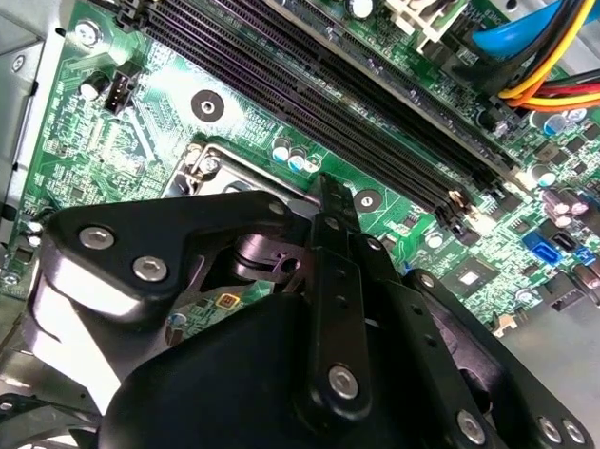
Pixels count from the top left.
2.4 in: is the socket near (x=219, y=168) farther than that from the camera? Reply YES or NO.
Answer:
YES
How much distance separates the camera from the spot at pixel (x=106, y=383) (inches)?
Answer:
2.6 in
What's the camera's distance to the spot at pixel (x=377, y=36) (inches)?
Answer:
4.9 in
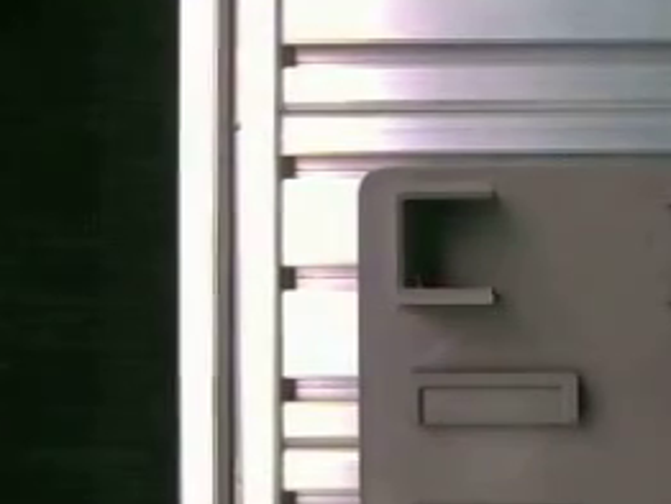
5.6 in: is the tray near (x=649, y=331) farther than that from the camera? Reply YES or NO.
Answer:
YES
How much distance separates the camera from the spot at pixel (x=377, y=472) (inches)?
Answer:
14.0 in
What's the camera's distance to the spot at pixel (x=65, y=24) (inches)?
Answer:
51.3 in
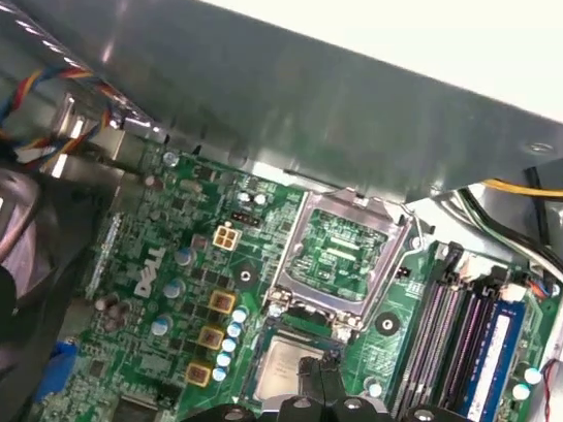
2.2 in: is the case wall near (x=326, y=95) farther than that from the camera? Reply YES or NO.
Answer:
YES
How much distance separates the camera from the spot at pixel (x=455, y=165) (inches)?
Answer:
4.3 in
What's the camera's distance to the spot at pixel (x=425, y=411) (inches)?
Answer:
4.1 in
